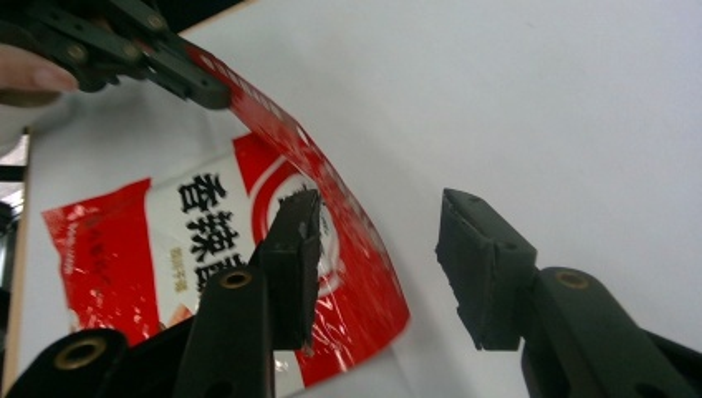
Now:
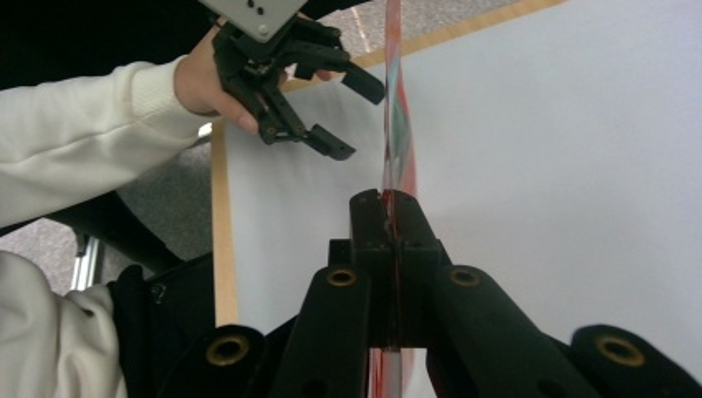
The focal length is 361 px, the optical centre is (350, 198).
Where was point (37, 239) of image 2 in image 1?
out of view
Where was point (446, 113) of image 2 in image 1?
[319, 53]
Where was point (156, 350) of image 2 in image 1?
out of view
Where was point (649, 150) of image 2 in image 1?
[585, 48]
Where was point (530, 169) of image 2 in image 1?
[434, 101]
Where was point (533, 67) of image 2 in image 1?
out of view
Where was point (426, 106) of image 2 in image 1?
[293, 50]
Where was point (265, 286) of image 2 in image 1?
hidden
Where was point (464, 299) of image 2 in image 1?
on the gripper
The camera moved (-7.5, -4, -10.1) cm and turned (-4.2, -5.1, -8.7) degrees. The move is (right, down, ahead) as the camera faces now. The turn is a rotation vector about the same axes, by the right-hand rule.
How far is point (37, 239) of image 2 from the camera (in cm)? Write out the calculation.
Match in image 1: out of view, so can't triangulate
Depth by eye ≈ 130.7 cm
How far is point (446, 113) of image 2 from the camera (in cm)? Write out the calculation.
Match in image 1: (319, 53)
Lens distortion: small
Corrected for the turn = (319, 53) rotated by (4.2, 5.1, 8.7) degrees = (376, 21)
Parallax in y = 21 - 113 = -92 px
Pixels from centre = 21 - 198 = -177 px
Depth = (focal length · move down - pixels from centre · move ahead) / parallax = (361 · (-4) - (-177) · (-10.1)) / (-92) = (-1444 - 1787.7) / (-92) = -3231.7 / (-92) = 35.1 cm
